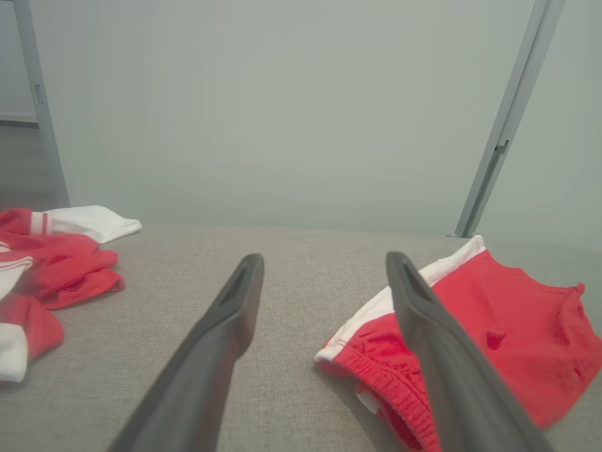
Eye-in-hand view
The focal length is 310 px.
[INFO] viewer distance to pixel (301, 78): 61.8 centimeters
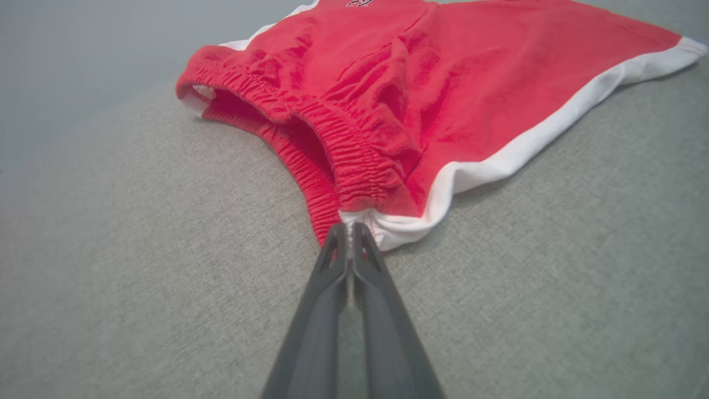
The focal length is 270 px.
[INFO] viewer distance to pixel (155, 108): 23.1 centimeters
